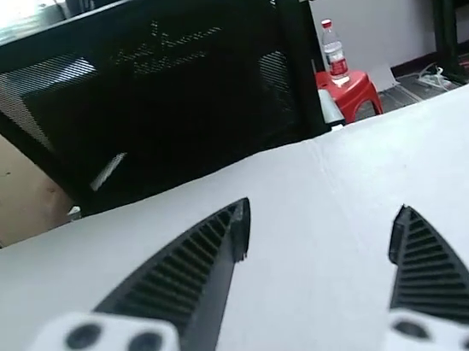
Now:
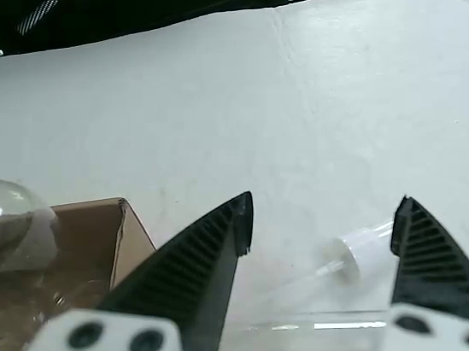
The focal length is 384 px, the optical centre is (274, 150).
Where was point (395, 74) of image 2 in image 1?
[440, 188]
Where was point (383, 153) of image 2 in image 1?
hidden
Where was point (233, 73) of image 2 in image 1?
[281, 208]
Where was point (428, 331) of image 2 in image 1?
on the gripper
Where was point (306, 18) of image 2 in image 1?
[343, 144]
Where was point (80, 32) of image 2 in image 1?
[145, 183]
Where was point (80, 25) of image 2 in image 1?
[145, 177]
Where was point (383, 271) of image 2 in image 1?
out of view
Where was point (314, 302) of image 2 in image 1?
out of view
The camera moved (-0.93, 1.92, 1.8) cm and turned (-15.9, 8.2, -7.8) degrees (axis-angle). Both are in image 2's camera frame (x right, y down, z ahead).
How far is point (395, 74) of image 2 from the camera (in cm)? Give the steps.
Match in image 1: (440, 188)
Lens distortion: small
Corrected for the turn = (440, 188) rotated by (15.9, -8.2, 7.8) degrees = (379, 99)
Parallax in y = 99 - 74 = 25 px
Pixels from centre = 99 - 150 = -51 px
Depth = (focal length · move down - pixels from centre · move ahead) / parallax = (384 · 1.92 - (-51) · 1.8) / 25 = (737.28 - (-91.8)) / 25 = 829.08 / 25 = 33.2 cm
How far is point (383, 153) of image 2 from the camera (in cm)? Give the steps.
Match in image 1: hidden, so can't triangulate
Depth ≈ 27.3 cm
